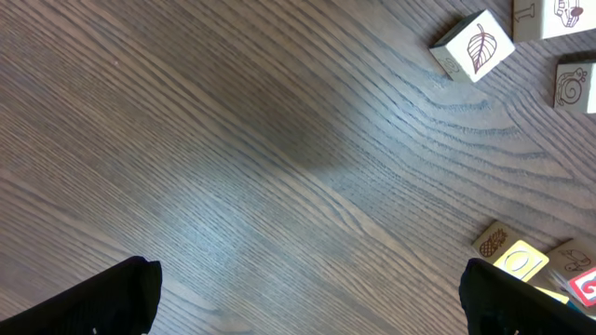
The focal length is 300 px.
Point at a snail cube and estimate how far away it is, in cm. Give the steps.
Position in the image: (575, 79)
Edges: (575, 63), (575, 111)
Apparent size = 111 - 63 = 48 px
Real size: about 3.0 cm
Distance from the camera = focal length * real size / apparent size = 300 * 3.0 / 48 = 18.8 cm
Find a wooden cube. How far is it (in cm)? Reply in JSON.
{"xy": [475, 46], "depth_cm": 17.7}
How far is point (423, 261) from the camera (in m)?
0.26
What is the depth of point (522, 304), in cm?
6.8
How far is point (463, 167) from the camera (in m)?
0.23
